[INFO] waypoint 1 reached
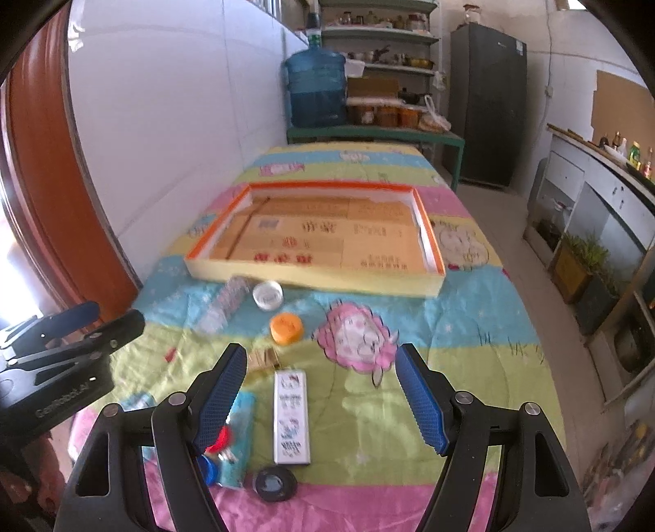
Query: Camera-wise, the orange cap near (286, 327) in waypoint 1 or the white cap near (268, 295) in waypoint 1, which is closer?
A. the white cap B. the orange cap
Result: B
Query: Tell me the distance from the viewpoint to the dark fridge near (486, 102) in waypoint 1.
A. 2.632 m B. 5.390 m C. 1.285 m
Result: C
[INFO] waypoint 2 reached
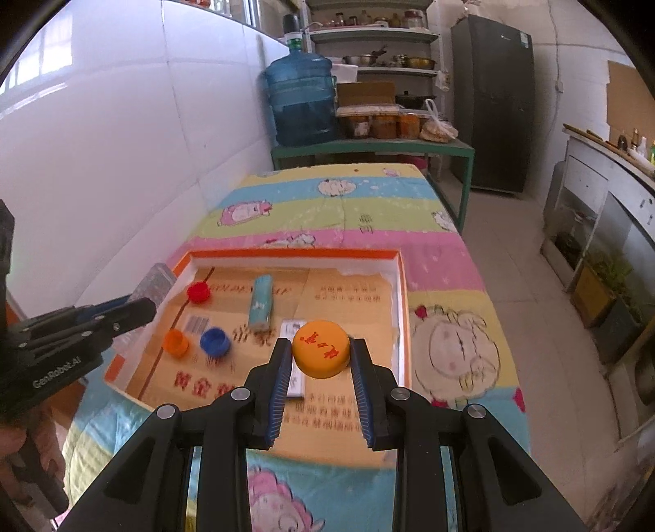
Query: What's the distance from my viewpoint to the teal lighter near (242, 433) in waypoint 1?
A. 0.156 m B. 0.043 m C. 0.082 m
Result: A
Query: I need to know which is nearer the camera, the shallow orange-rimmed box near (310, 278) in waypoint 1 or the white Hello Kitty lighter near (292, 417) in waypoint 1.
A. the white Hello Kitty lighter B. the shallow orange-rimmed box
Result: A
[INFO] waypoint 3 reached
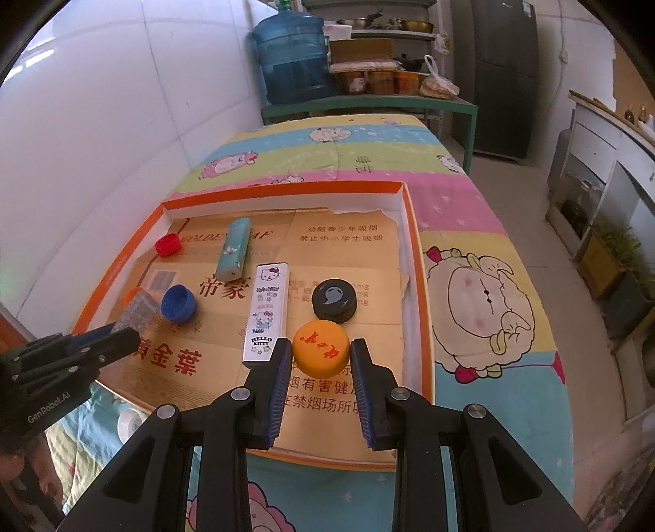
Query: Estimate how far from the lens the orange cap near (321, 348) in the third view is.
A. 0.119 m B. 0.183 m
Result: A
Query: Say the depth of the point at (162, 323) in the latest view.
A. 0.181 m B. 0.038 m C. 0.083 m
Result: A
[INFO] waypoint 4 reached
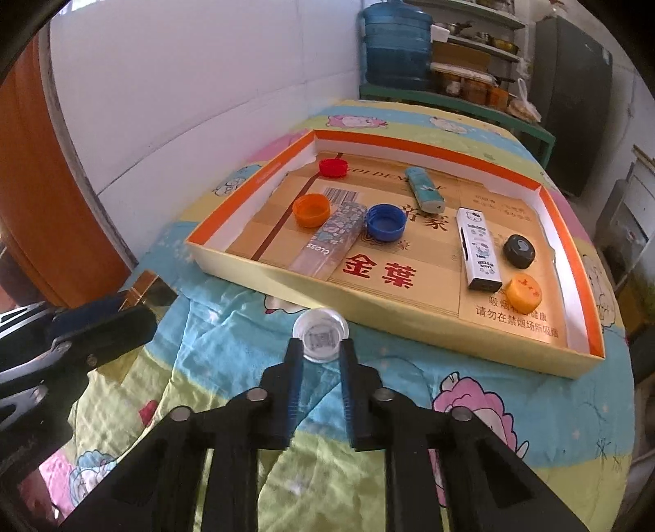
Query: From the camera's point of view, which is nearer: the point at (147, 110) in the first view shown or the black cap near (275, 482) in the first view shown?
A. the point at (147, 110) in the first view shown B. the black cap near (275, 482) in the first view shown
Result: B
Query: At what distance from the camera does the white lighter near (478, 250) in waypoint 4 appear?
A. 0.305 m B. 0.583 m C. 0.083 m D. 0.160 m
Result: D
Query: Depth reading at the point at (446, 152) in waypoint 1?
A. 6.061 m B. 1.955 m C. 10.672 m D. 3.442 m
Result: B
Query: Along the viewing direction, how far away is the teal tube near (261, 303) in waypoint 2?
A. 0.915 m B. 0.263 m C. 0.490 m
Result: B
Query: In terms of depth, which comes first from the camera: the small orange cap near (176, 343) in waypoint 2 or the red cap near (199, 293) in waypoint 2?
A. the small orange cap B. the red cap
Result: A
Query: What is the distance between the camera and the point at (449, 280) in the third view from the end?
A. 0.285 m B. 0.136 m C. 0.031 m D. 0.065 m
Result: A
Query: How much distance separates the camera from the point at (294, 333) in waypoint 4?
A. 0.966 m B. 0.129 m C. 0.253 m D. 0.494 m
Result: B
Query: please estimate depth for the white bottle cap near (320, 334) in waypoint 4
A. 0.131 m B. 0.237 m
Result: A
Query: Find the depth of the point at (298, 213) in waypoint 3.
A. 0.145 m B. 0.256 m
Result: B
